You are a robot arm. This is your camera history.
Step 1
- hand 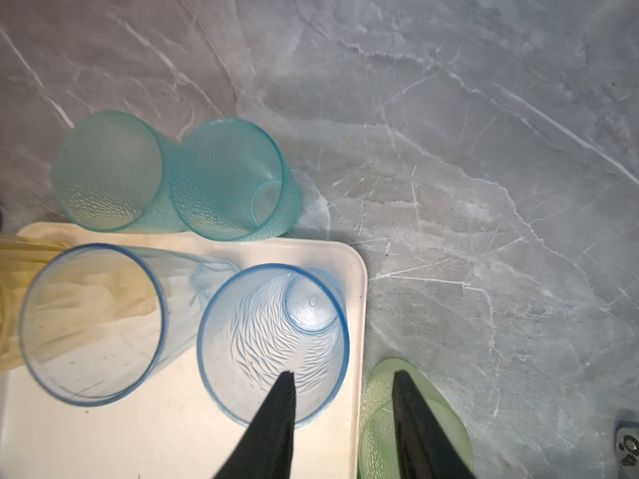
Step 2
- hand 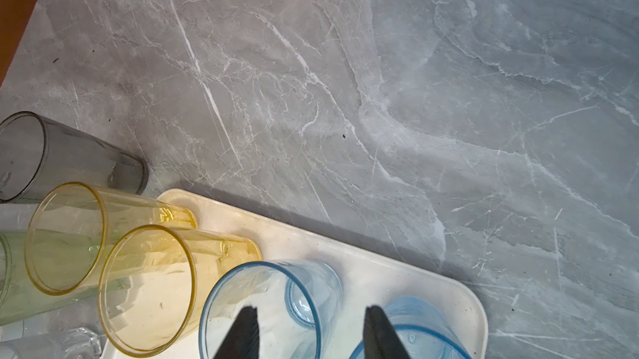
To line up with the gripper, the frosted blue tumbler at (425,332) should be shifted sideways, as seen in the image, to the left.
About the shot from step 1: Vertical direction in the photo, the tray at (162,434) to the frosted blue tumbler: up.
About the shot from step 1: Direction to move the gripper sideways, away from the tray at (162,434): right.
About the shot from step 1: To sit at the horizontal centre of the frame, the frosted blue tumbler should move right.
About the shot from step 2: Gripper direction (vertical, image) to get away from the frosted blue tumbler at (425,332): up.
